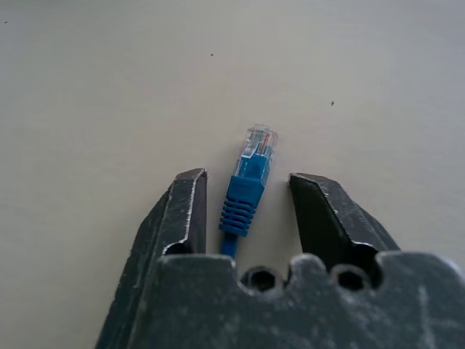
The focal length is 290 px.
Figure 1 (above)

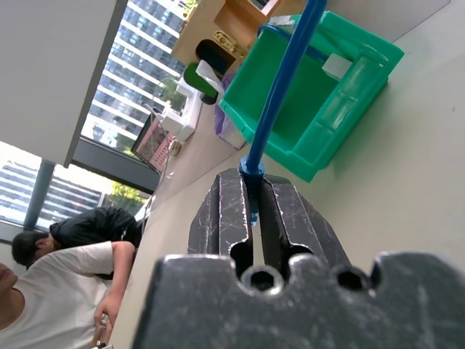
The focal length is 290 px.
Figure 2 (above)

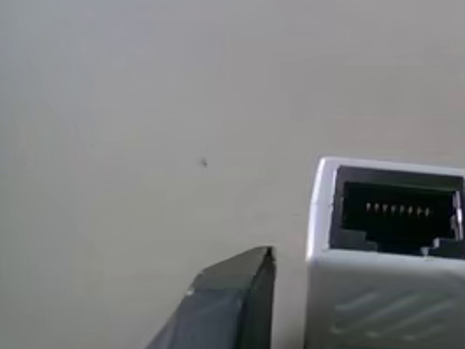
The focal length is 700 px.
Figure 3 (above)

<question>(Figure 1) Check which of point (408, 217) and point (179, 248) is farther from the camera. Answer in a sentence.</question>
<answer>Measured from the camera, the farther of point (408, 217) and point (179, 248) is point (408, 217).</answer>
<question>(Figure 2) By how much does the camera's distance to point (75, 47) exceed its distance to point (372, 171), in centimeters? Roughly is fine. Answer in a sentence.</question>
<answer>The depth gap between point (372, 171) and the farther point (75, 47) is 55 centimeters.</answer>
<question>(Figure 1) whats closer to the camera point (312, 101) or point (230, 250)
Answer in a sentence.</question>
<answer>For point (312, 101) versus point (230, 250), closer to the camera is point (230, 250).</answer>
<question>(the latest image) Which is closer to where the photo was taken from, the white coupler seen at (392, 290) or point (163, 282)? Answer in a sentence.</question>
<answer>The nearer to the camera, of the white coupler seen at (392, 290) and point (163, 282), is the white coupler seen at (392, 290).</answer>
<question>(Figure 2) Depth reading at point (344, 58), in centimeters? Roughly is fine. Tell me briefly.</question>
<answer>Point (344, 58) has a depth from the camera of 24 centimeters.</answer>
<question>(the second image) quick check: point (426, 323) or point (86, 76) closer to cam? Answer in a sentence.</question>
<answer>Weighing point (426, 323) against point (86, 76) for camera distance, the nearer is point (426, 323).</answer>
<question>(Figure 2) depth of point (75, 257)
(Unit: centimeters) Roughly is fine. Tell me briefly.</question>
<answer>The depth at point (75, 257) is 92 centimeters.</answer>
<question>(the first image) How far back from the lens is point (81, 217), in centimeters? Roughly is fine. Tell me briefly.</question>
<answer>Measured from the camera, point (81, 217) is 11 centimeters away.</answer>
